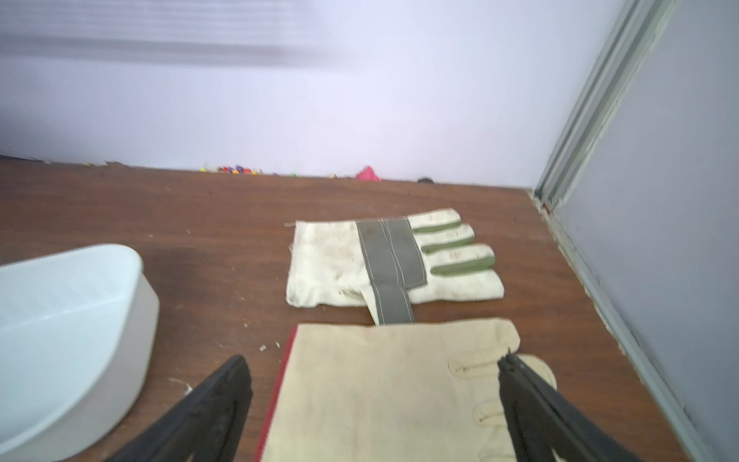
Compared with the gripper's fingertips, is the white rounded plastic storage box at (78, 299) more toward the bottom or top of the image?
The white rounded plastic storage box at (78, 299) is closer to the top edge than the gripper's fingertips.
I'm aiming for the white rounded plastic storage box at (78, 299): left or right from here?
It's left for the white rounded plastic storage box at (78, 299).
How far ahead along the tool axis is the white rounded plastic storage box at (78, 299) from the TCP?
The white rounded plastic storage box at (78, 299) is 5.7 inches ahead.
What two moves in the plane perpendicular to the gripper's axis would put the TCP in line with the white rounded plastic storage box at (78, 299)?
The in-plane displacement from the gripper axis to the white rounded plastic storage box at (78, 299) amounts to 12.1 inches left and 3.9 inches down.
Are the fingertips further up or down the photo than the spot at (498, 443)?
The fingertips are further up in the photo.
